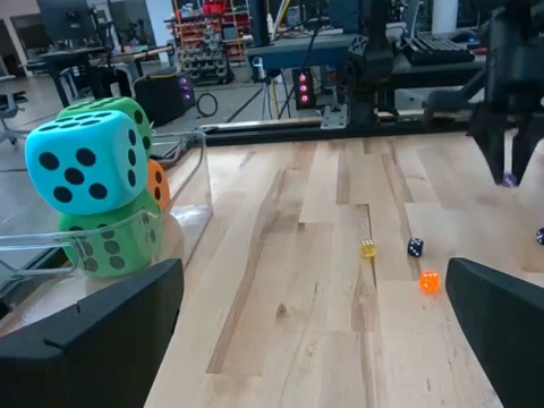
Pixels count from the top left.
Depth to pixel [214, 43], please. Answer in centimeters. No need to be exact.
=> Maybe 458 cm.
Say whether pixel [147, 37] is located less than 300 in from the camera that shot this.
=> yes
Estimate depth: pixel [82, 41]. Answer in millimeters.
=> Roughly 3858 mm.
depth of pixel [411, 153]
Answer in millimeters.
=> Roughly 614 mm.
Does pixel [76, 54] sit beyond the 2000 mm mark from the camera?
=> yes
